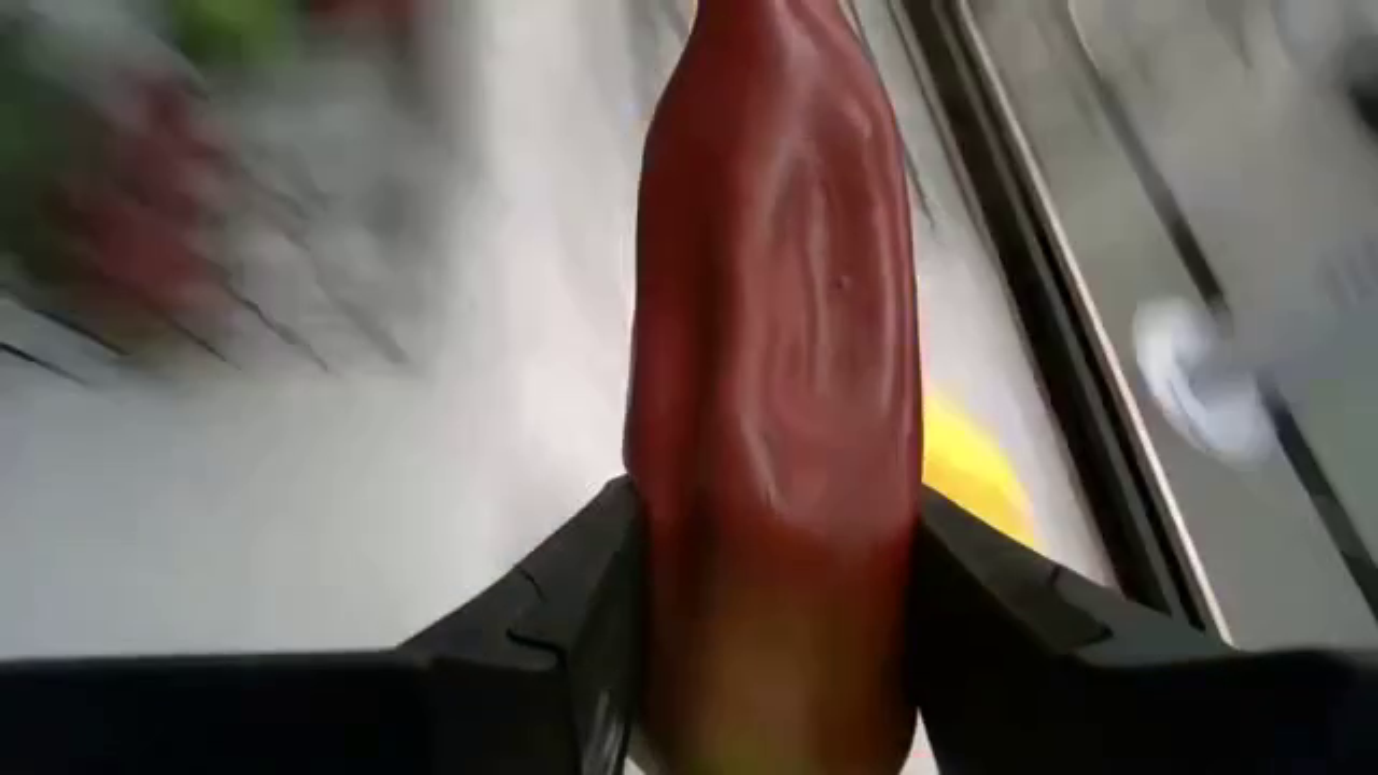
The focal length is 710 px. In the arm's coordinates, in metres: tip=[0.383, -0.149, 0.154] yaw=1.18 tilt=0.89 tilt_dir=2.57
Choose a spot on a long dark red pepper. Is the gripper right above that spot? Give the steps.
Long dark red pepper: pixel (769, 369)
Where the gripper would land: (760, 511)
Offset right in the image ≈ -0.006 m
Offset up in the image ≈ 0.009 m
Image right, in the arm's axes = (cos(yaw), sin(yaw)) = (cos(1.18), sin(1.18)) = (0.381, 0.925)
Image up, in the arm's axes = (-sin(yaw), cos(yaw)) = (-0.925, 0.381)
Move = offset right × image right + offset up × image up = -0.006 × (0.381, 0.925) + 0.009 × (-0.925, 0.381) = (-0.011, -0.002) m
Target = tip + move = (0.383, -0.149) + (-0.011, -0.002) = (0.372, -0.151) m
Distance to move = √((-0.011)² + (-0.002)²) = 0.011 m
Lined up (within 0.02 m)? 0.011 < 0.02, so yes
